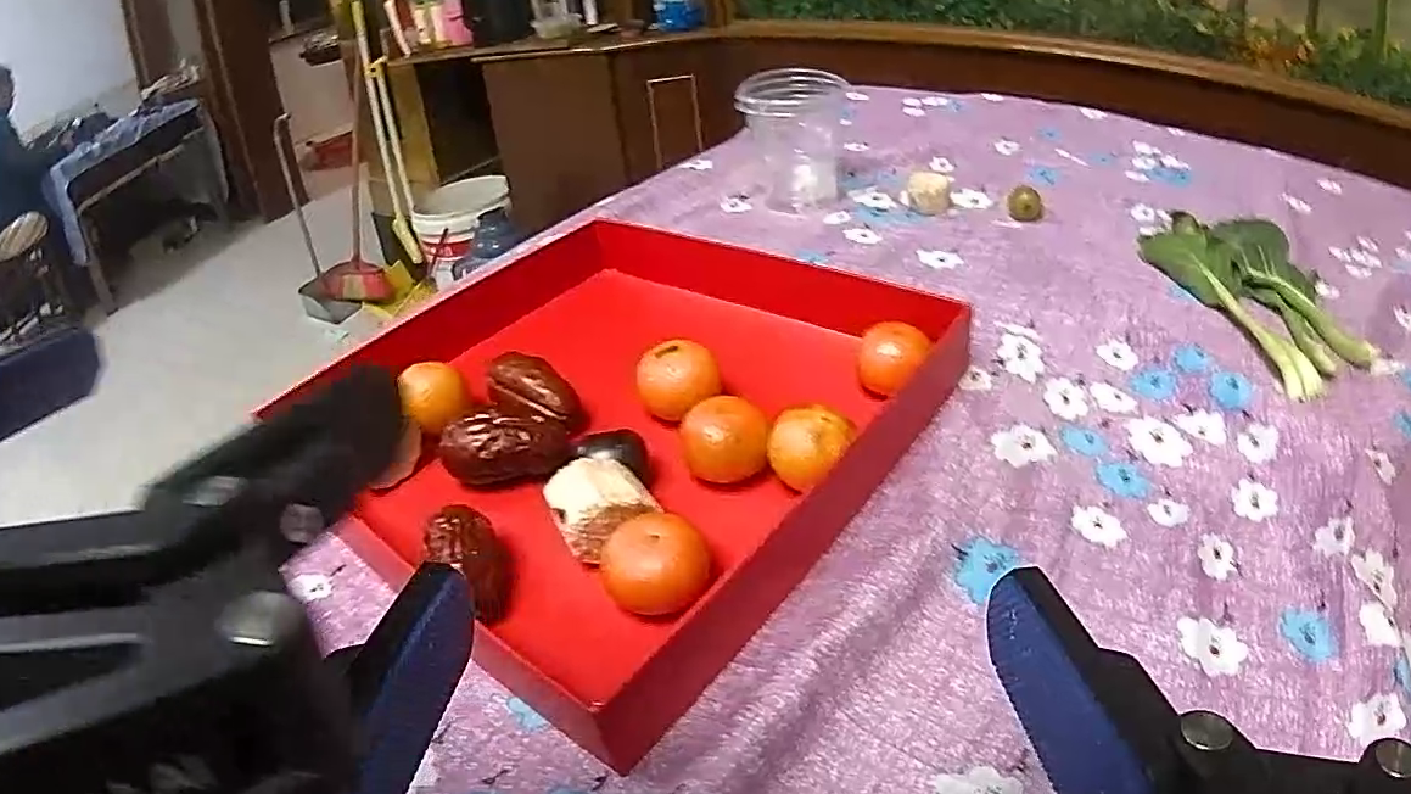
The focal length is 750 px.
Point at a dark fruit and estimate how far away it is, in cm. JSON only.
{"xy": [621, 448], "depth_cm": 27.4}
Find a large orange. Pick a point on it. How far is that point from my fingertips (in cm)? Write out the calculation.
Where the fingertips would meet: at (735, 573), depth ≈ 12.9 cm
Large orange: at (723, 437), depth ≈ 26.9 cm
Forward = object depth - fingertip depth = 26.9 - 12.9 = 14.0 cm
Right of the fingertips ≈ -0.3 cm
Down from the fingertips ≈ -1.1 cm
Distance = sqrt(forward^2 + right^2 + down^2) = sqrt(14.0^2 + (-0.3)^2 + (-1.1)^2) = 14.0 cm
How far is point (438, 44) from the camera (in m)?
1.77
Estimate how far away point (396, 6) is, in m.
1.77
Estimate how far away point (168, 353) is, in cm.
214.0
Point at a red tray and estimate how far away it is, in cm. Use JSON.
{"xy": [608, 289], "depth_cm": 41.9}
